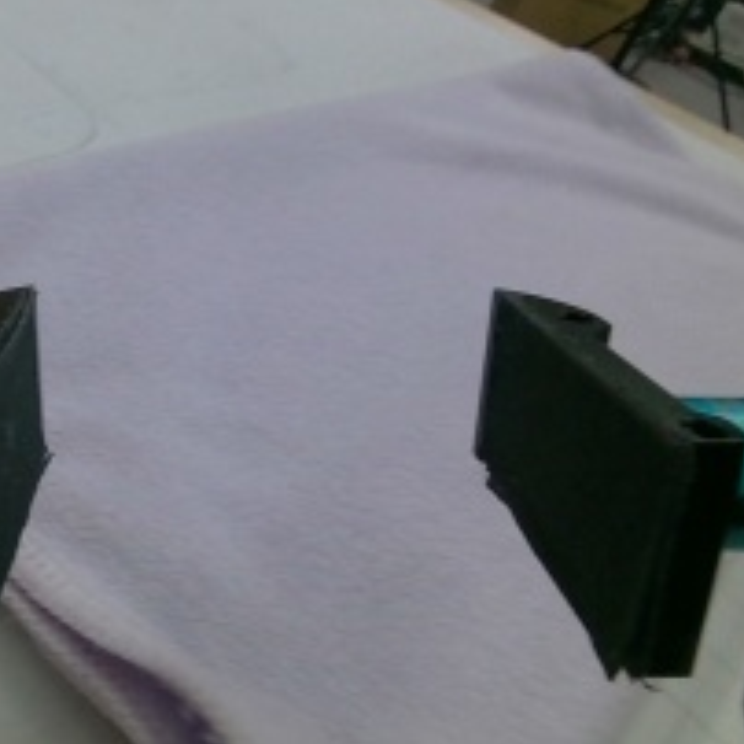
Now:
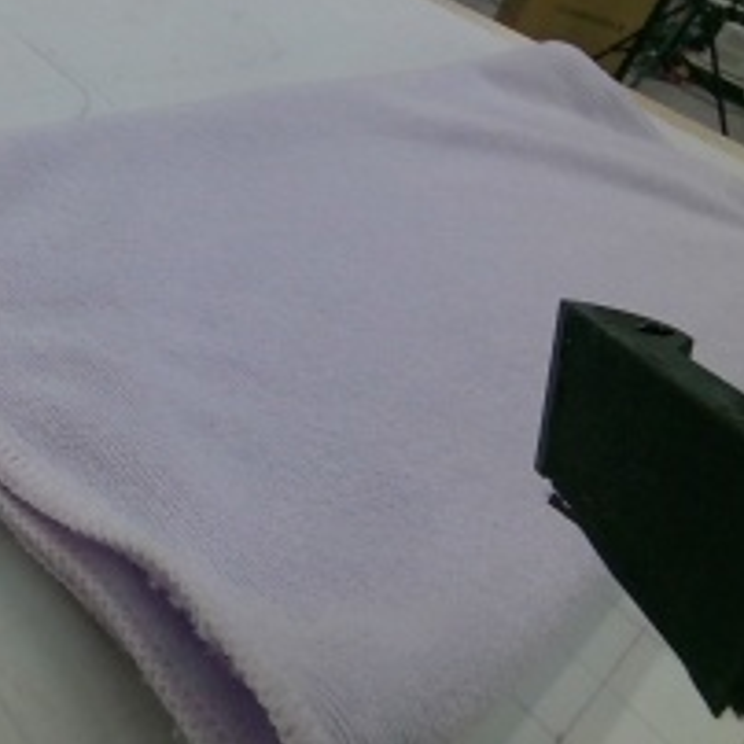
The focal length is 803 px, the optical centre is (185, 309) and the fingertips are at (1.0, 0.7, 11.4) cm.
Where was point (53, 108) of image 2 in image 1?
[59, 136]
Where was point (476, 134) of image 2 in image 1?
[496, 153]
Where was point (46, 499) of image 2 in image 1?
[66, 606]
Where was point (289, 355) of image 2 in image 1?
[313, 411]
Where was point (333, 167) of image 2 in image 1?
[351, 196]
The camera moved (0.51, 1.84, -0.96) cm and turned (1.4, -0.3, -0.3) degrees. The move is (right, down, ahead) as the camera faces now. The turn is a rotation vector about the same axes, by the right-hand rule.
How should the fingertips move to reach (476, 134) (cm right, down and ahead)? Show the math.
Match in image 1: (496, 153)
Lens distortion: small
With the camera's turn undone = (496, 153) rotated by (-1.4, 0.3, 0.3) degrees = (500, 175)
Shift in y = 175 - 134 = 41 px
Pixels from centre = 175 - 309 = -134 px
Depth = (focal length * move down - pixels from centre * move ahead) / shift = (803 * 1.84 - (-134) * (-0.96)) / 41 = (1477.52 - 128.64) / 41 = 1348.88 / 41 = 32.9 cm
Right of the camera = (x - centre x) * depth / focal length = (476 - 185) * 32.9 / 803 = 11.9 cm
Down from the camera = (y - centre y) * depth / focal length = (134 - 309) * 32.9 / 803 = -7.2 cm
From the fingertips = (right, down, depth) - fingertips = (11.9, -7.2, 32.9) - (1.0, 0.7, 11.4) = (10.9, -7.9, 21.5) cm
Between the fingers? no
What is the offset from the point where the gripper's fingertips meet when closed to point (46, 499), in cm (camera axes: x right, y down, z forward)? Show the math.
Match in image 1: (66, 606)
Lens distortion: small
With the camera's turn undone = (66, 606) rotated by (-1.4, 0.3, 0.3) degrees = (68, 628)
Shift in y = 628 - 499 = 129 px
Pixels from centre = 628 - 309 = 319 px
Depth = (focal length * move down - pixels from centre * move ahead) / shift = (803 * 1.84 - 319 * (-0.96)) / 129 = (1477.52 - (-306.24)) / 129 = 1783.76 / 129 = 13.8 cm
Right of the camera = (x - centre x) * depth / focal length = (46 - 185) * 13.8 / 803 = -2.4 cm
Down from the camera = (y - centre y) * depth / focal length = (499 - 309) * 13.8 / 803 = 3.3 cm
From the fingertips = (right, down, depth) - fingertips = (-2.4, 3.3, 13.8) - (1.0, 0.7, 11.4) = (-3.4, 2.6, 2.4) cm
Between the fingers? no
